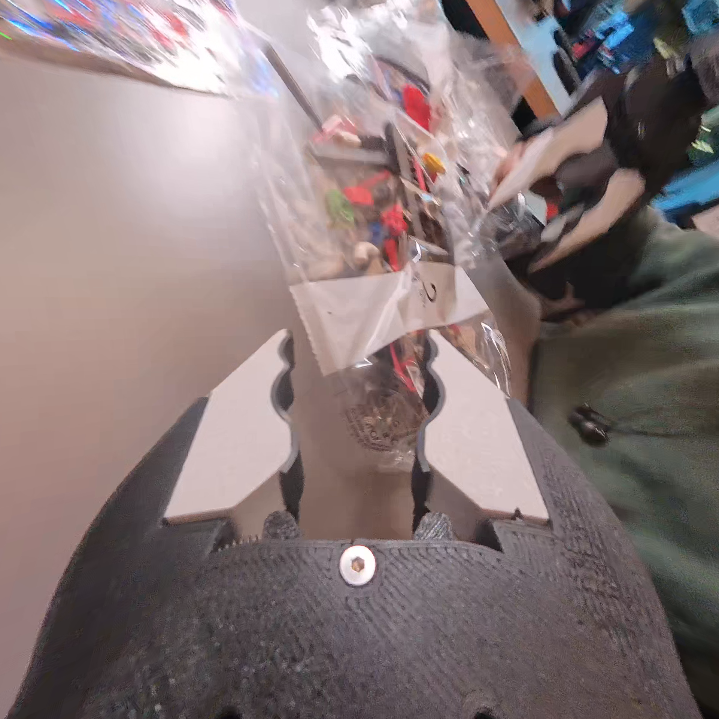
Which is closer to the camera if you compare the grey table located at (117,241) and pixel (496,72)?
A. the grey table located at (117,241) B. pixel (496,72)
A
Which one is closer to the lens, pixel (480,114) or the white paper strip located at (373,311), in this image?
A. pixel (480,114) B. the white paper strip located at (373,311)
B
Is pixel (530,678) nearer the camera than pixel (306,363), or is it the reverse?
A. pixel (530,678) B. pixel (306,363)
A
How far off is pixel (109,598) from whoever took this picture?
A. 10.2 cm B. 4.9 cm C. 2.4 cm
B
